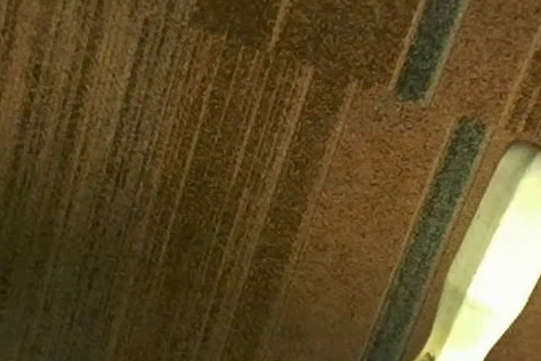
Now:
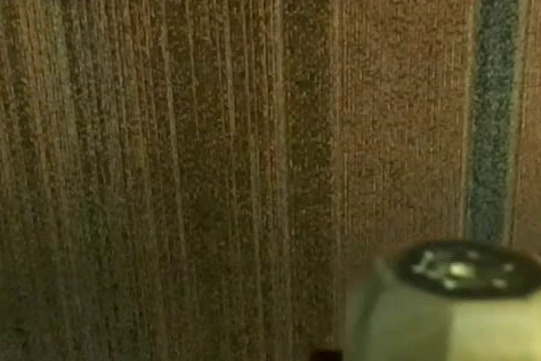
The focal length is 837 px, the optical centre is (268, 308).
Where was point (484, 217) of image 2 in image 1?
[397, 310]
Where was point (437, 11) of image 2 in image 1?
[414, 148]
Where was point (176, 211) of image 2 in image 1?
[167, 227]
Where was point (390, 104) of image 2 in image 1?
[358, 202]
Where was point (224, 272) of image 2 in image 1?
[187, 286]
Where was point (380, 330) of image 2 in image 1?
moved
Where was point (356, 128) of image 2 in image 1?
[327, 211]
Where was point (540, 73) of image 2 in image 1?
[472, 218]
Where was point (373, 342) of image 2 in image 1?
moved
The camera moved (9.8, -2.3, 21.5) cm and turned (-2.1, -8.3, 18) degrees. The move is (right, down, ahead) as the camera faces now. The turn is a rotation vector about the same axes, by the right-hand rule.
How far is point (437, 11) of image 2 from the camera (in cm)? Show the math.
Same point in image 1: (414, 148)
Lens distortion: small
Corrected for the turn = (414, 148) rotated by (2.1, 8.3, -18) degrees = (478, 52)
Disparity in x = 478 - 437 = 41 px
Pixels from centre = 478 - 268 = 210 px
Depth = (focal length · move right - pixels from centre · move ahead) / disparity = (837 · 9.8 - 210 · 21.5) / 41 = (8202.6 - 4515) / 41 = 3687.6 / 41 = 89.9 cm
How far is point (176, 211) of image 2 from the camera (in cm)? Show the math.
Same point in image 1: (167, 227)
Lens distortion: small
Corrected for the turn = (167, 227) rotated by (2.1, 8.3, -18) degrees = (262, 213)
Disparity in x = 262 - 176 = 86 px
Pixels from centre = 262 - 268 = -6 px
Depth = (focal length · move right - pixels from centre · move ahead) / disparity = (837 · 9.8 - (-6) · 21.5) / 86 = (8202.6 - (-129)) / 86 = 8331.6 / 86 = 96.9 cm
